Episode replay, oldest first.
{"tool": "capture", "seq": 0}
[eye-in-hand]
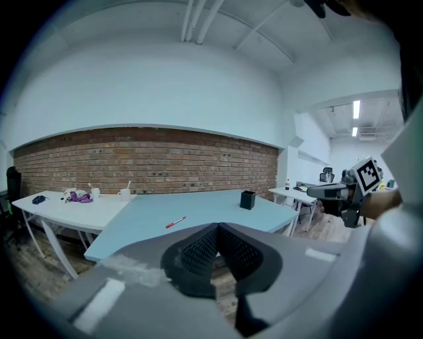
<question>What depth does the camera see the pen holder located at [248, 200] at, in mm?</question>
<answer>673 mm</answer>
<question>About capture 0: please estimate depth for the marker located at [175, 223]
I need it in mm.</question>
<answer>482 mm</answer>
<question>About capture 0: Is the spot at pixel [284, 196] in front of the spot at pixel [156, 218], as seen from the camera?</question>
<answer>no</answer>
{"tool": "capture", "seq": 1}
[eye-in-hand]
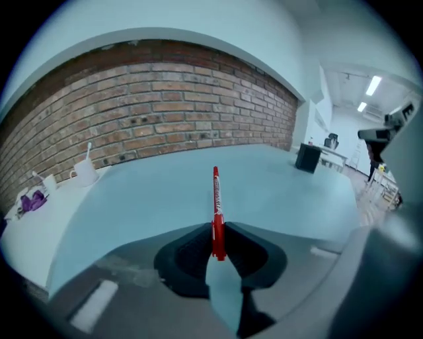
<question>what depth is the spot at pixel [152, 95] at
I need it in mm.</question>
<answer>394 mm</answer>
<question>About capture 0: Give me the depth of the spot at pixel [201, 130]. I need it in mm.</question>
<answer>945 mm</answer>
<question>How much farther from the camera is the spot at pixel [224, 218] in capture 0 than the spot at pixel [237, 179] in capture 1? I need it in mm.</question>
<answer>254 mm</answer>
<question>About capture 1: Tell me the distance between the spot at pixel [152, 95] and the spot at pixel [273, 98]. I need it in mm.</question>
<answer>1058 mm</answer>
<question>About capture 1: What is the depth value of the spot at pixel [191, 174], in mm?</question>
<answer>340 mm</answer>
